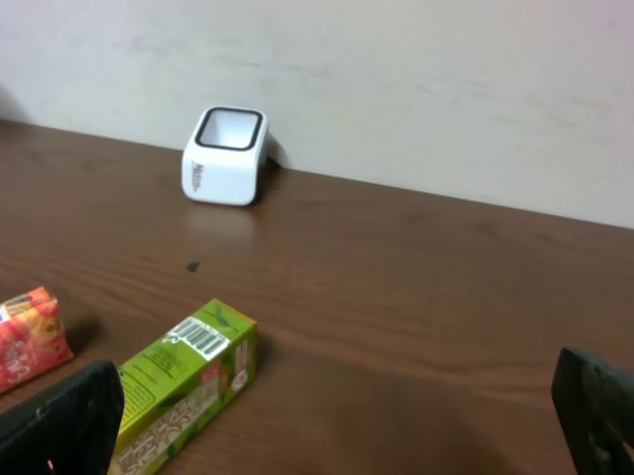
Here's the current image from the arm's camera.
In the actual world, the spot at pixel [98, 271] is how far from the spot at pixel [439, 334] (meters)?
0.301 meters

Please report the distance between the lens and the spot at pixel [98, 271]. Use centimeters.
38.5 centimeters

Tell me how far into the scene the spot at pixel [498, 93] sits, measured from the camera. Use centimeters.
49.6 centimeters

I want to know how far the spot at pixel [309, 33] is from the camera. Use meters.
0.519 meters

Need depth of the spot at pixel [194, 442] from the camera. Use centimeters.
25.4 centimeters

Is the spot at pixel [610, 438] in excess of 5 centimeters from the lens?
yes

